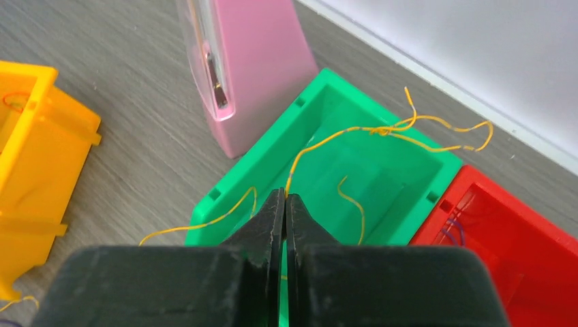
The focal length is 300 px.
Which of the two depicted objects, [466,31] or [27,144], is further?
[466,31]

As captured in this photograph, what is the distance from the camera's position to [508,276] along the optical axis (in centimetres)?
23.5

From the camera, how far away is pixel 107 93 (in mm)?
312

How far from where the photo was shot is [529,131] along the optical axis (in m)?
0.290

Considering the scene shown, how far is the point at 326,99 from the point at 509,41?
0.168 metres

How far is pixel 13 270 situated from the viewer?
0.745ft

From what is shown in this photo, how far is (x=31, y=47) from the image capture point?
0.332 metres

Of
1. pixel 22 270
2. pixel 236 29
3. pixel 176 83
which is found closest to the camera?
pixel 236 29

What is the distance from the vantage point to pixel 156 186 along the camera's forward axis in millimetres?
281

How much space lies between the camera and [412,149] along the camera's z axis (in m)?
0.211

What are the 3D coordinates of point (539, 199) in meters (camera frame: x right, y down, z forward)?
(0.229, 0.033, 0.269)

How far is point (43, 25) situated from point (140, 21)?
4.50 inches

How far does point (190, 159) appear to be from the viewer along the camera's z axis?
288 mm

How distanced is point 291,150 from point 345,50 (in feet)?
0.473

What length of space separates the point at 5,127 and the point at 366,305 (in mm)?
402

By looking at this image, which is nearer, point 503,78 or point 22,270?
point 22,270

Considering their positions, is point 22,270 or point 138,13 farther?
point 138,13

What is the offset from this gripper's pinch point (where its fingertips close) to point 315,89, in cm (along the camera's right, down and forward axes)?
(2.1, -7.2, 6.7)

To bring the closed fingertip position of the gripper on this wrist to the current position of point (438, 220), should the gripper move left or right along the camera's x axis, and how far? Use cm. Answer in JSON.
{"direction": "right", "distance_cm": 9.8}

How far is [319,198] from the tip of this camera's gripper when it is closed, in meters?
0.126

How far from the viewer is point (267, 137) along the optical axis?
0.681 ft

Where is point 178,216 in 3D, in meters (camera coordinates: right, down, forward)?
(-0.104, 0.049, 0.272)

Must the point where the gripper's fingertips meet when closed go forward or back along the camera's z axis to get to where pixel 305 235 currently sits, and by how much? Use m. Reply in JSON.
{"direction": "back", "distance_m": 0.061}

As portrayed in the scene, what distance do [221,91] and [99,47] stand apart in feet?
0.671

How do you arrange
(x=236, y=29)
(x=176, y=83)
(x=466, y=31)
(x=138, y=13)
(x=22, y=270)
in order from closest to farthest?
1. (x=236, y=29)
2. (x=22, y=270)
3. (x=466, y=31)
4. (x=176, y=83)
5. (x=138, y=13)

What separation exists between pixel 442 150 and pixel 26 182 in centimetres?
30.8

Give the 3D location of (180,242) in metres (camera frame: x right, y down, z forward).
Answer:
(-0.100, 0.071, 0.265)
